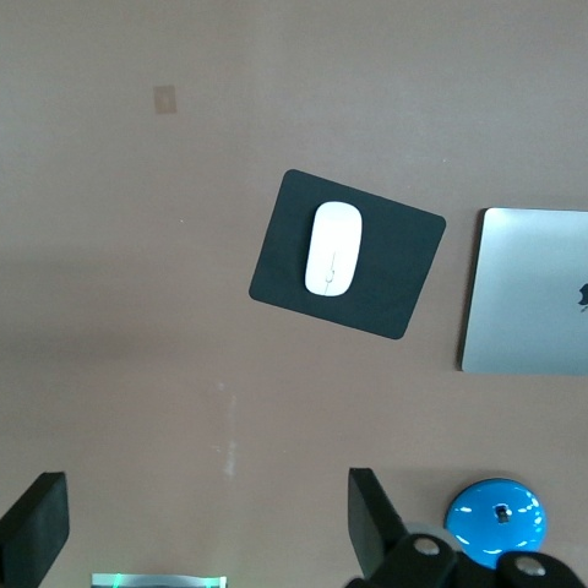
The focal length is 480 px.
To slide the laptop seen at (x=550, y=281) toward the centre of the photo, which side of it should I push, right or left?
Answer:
Right.
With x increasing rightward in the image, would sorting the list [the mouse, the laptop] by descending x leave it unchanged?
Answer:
No.
